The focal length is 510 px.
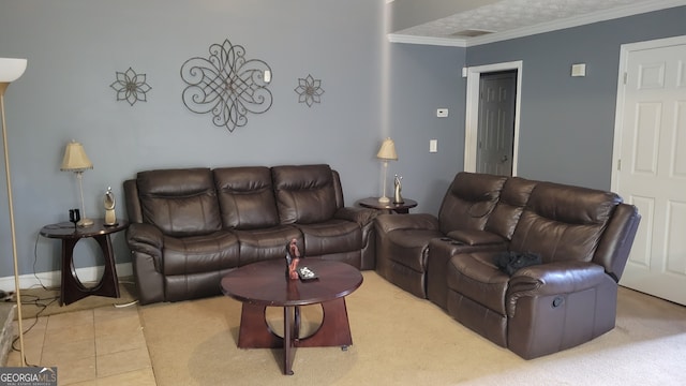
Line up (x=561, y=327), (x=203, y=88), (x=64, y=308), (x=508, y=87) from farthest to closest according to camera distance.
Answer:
(x=508, y=87) > (x=203, y=88) > (x=64, y=308) > (x=561, y=327)

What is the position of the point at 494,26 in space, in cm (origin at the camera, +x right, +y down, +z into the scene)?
(141, -155, 477)

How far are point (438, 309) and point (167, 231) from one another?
222cm

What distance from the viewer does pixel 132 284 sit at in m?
4.25

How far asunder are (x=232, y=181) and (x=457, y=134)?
107 inches

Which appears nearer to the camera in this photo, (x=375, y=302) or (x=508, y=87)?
(x=375, y=302)

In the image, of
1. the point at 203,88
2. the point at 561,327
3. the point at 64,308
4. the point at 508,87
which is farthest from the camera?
the point at 508,87

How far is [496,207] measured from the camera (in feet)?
13.5

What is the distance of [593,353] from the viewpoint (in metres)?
3.07

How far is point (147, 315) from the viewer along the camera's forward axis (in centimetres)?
361

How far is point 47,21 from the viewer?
13.2ft

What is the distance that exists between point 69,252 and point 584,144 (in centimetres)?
431

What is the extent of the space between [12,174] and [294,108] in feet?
8.02

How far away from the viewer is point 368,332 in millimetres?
3328

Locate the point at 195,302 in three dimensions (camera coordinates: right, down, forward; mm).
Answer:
(-1107, 825, 3844)

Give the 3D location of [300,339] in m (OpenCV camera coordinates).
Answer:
(-0.26, 0.89, 3.11)

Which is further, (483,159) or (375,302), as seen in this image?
(483,159)

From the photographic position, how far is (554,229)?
354cm

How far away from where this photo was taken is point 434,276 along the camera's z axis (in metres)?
3.76

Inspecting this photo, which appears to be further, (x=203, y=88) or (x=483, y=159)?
(x=483, y=159)

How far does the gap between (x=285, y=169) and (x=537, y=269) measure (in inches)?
100

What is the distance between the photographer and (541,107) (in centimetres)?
487

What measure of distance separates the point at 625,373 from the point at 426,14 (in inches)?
131
